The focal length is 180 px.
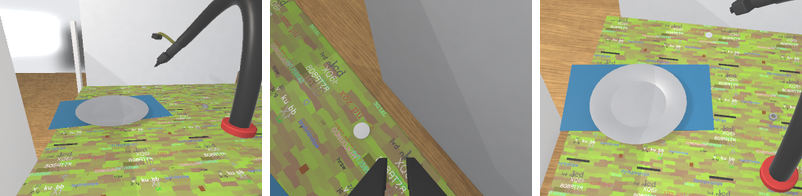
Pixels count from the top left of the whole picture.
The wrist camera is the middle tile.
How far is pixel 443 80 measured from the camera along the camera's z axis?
0.45 metres

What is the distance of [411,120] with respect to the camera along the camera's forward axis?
1.05 metres

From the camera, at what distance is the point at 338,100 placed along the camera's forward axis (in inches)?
10.25

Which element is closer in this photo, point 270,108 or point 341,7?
point 270,108

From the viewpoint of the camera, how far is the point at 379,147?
0.24 meters

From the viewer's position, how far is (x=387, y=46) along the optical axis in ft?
2.08

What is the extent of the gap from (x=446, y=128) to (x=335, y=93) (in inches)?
20.89

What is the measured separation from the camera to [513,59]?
24.4 cm

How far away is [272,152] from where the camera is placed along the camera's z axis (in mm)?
237

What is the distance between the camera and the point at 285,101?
25.9cm

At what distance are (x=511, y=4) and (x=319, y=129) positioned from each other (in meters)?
0.29

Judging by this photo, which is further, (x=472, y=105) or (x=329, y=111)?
(x=472, y=105)

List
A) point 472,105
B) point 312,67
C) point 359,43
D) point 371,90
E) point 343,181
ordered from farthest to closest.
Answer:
1. point 359,43
2. point 371,90
3. point 472,105
4. point 312,67
5. point 343,181

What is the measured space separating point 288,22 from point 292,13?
0.065 feet

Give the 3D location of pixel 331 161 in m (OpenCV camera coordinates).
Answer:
(-0.093, 0.086, 0.235)

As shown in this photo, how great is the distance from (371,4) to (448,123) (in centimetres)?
47.0

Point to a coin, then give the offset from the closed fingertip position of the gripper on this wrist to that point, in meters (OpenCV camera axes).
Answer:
[361, 130], offset (-0.052, 0.000, 0.113)

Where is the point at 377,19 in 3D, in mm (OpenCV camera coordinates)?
(-74, -246, 546)
